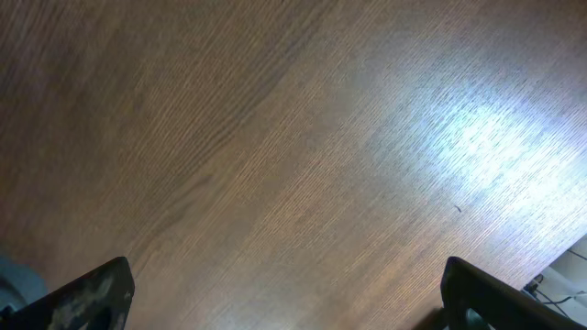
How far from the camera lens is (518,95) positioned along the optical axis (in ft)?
0.922

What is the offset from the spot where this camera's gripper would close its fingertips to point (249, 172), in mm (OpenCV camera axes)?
(-40, -26, 196)

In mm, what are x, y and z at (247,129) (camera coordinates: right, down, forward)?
(-41, -32, 278)

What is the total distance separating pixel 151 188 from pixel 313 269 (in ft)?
0.626

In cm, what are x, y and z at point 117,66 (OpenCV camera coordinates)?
(-14.9, -8.4, 25.4)

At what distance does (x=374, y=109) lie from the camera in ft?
0.912

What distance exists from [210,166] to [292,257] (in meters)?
0.132

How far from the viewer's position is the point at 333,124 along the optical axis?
0.920 feet

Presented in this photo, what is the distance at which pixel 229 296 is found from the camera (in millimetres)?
336

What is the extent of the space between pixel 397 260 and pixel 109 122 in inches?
12.87

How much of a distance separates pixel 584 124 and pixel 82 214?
1.672ft

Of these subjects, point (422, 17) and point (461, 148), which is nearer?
point (422, 17)

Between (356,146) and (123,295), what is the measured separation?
0.238 meters

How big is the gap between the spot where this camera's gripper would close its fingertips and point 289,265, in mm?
245

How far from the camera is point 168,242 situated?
310 millimetres

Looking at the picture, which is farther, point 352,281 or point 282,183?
point 352,281

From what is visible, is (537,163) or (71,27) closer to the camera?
(71,27)

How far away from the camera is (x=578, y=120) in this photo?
292 mm

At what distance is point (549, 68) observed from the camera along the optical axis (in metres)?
0.275

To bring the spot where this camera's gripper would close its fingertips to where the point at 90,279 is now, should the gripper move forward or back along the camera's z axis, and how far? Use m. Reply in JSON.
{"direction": "back", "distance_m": 0.020}

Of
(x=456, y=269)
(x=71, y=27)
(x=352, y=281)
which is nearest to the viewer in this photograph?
(x=456, y=269)

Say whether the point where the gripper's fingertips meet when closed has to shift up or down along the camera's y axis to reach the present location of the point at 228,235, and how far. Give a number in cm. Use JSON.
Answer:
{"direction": "down", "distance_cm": 4.0}

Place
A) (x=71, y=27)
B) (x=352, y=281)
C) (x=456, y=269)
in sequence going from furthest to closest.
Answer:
(x=352, y=281), (x=71, y=27), (x=456, y=269)

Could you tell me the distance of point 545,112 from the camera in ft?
0.943

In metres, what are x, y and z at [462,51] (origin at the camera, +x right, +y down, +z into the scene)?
(0.155, -0.101, 0.266)

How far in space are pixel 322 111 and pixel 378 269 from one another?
0.627 ft

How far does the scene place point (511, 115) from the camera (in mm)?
287
